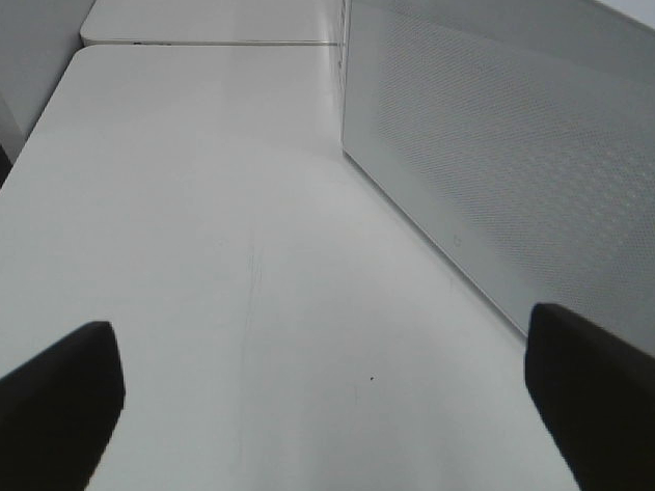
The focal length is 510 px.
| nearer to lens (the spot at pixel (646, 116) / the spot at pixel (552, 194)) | The spot at pixel (646, 116) |
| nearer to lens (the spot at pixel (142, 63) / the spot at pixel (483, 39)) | The spot at pixel (483, 39) |
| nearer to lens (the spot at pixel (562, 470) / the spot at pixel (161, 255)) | The spot at pixel (562, 470) |
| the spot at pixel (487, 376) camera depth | 39.5 centimeters |
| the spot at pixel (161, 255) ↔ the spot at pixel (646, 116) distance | 37.8 centimeters |
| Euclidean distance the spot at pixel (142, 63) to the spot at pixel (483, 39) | 49.0 centimeters |
